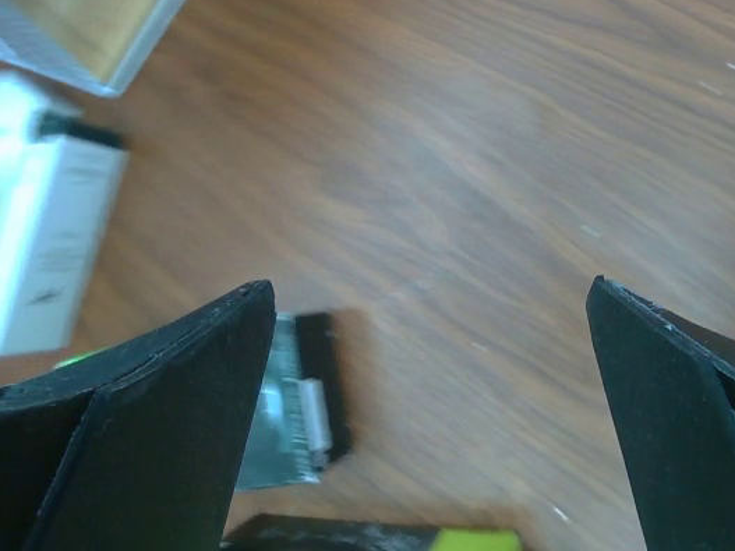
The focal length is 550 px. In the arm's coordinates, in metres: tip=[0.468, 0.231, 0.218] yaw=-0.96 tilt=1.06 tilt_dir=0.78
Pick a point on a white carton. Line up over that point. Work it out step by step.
White carton: at (41, 232)
Spot straight below the gripper: (524, 303)
Error right in the image ≈ -0.338 m
Error up in the image ≈ 0.050 m
Image right, in the arm's axes = (cos(yaw), sin(yaw)) = (cos(-0.96), sin(-0.96)) = (0.574, -0.819)
Image up, in the arm's axes = (-sin(yaw), cos(yaw)) = (0.819, 0.574)
Move = error right × image right + error up × image up = -0.338 × (0.574, -0.819) + 0.050 × (0.819, 0.574) = (-0.153, 0.306) m
Goal = tip + move = (0.468, 0.231) + (-0.153, 0.306) = (0.315, 0.537) m
Length of the move = √((-0.153)² + 0.306²) = 0.342 m
Lined up to begin with (within 0.02 m)? 0.342 ≥ 0.02, so no
